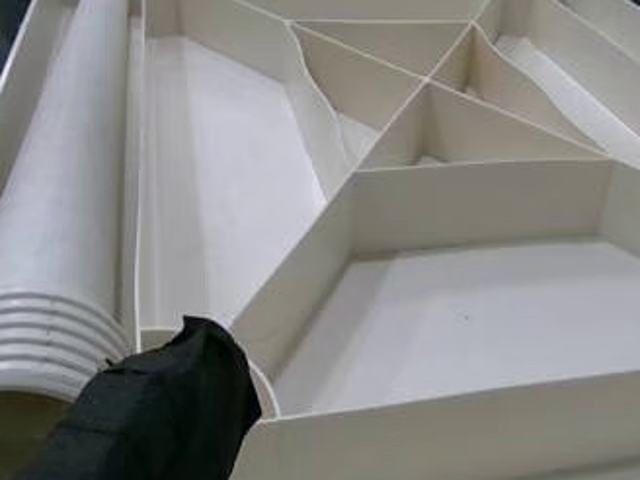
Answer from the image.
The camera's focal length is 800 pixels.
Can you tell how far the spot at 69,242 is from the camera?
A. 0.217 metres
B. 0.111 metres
A

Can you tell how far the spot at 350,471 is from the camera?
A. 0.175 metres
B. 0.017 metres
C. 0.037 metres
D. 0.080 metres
A

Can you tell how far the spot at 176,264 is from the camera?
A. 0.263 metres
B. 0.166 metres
A

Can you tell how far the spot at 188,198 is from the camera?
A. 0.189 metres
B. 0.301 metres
B

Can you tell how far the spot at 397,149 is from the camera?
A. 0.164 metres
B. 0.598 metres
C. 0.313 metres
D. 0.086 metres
C

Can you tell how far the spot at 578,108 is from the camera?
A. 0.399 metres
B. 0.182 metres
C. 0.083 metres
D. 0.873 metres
A

